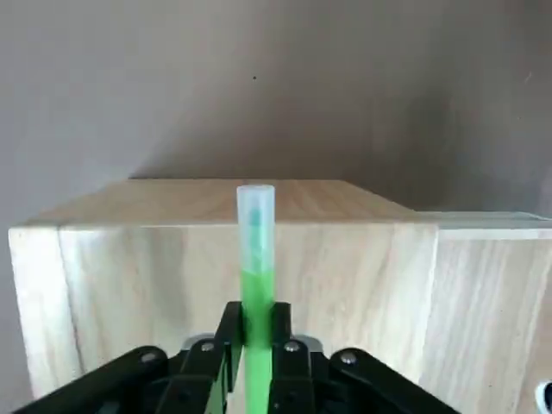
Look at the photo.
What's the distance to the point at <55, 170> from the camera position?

That's 0.374m.

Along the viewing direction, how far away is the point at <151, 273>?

Looks like 0.197m.

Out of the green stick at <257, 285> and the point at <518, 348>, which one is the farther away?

The point at <518, 348> is the more distant one.

